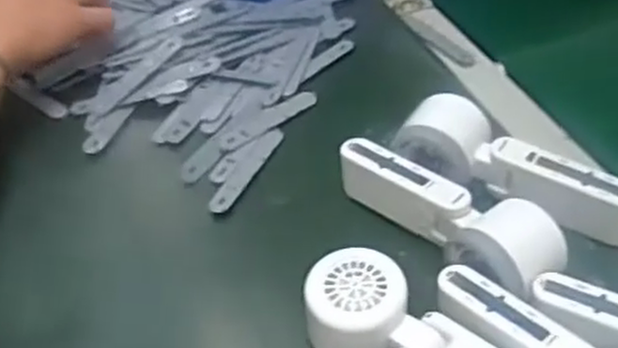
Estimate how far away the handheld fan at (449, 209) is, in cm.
49.2
